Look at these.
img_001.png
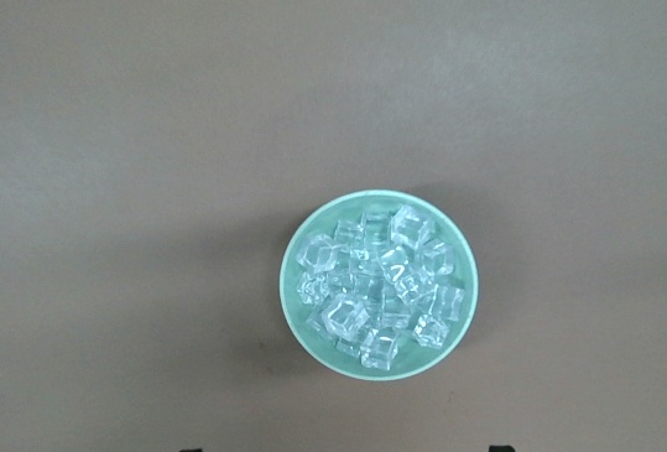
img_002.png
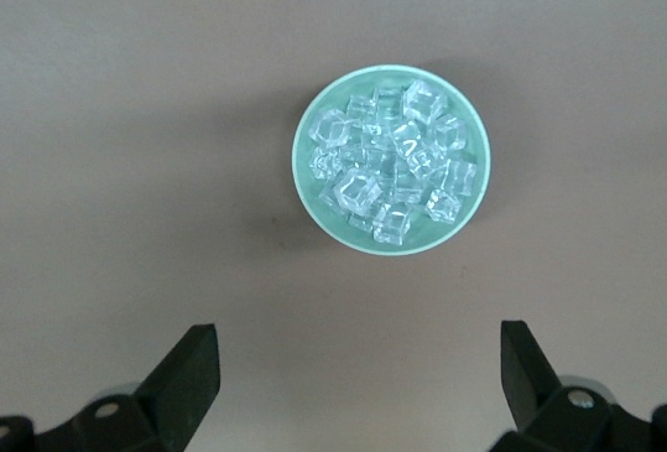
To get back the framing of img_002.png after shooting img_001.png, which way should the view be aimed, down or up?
down
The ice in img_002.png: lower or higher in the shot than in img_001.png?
higher
